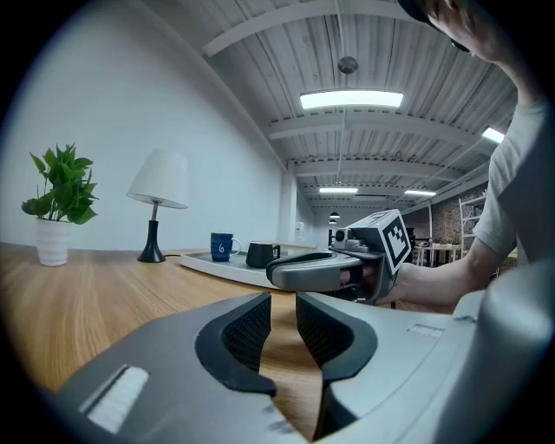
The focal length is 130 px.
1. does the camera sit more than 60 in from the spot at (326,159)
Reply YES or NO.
YES
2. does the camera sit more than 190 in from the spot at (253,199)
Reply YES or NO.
NO
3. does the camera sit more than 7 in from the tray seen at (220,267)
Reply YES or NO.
YES
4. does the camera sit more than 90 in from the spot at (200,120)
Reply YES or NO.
NO
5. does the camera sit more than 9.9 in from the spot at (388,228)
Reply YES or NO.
NO
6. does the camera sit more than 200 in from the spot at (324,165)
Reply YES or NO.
NO
